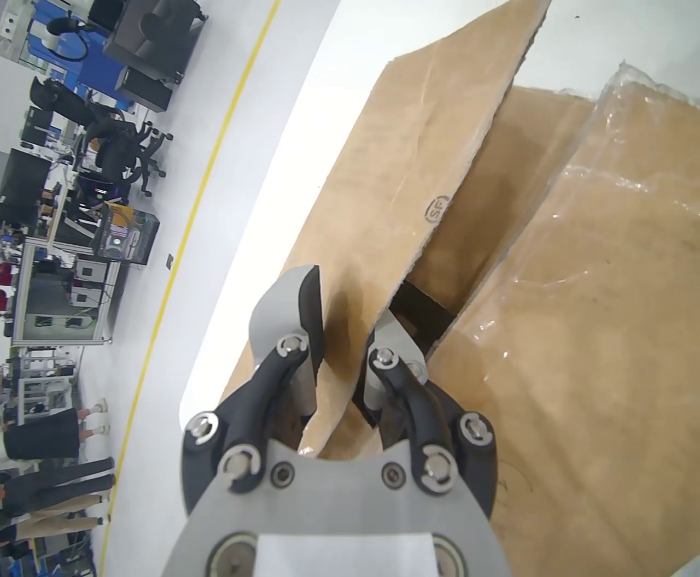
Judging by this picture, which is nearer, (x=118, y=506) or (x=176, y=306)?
(x=176, y=306)

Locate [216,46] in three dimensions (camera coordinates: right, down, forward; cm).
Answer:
(-113.9, -225.2, 223.8)

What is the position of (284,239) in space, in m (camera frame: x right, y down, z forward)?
(-0.097, -0.091, 0.447)

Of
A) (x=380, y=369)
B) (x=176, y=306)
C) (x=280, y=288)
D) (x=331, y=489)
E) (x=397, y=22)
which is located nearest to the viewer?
(x=331, y=489)

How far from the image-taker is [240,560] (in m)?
0.049

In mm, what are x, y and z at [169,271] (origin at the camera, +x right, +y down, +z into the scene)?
(-1442, -176, 2161)

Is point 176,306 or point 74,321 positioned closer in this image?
point 176,306

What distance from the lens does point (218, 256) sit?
1.742 m

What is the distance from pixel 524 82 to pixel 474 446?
14.20 inches

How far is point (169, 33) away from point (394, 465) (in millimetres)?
3911

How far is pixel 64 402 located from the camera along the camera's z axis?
3.543 metres

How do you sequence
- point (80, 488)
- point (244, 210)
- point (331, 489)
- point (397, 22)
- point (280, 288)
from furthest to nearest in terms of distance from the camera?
point (80, 488)
point (244, 210)
point (397, 22)
point (280, 288)
point (331, 489)

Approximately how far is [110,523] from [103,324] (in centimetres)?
218.6

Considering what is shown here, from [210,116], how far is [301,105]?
221.8 cm

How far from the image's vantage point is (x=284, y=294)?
0.351 feet

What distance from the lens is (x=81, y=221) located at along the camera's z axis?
2282 mm

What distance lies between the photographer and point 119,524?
7.802 ft

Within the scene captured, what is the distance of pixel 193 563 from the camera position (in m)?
0.047

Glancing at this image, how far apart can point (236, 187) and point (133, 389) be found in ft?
7.100

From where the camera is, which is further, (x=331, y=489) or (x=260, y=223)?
(x=260, y=223)

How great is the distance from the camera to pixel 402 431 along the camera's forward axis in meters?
0.073

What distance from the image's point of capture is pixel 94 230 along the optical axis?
2.332 metres

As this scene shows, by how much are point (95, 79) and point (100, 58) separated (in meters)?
0.353
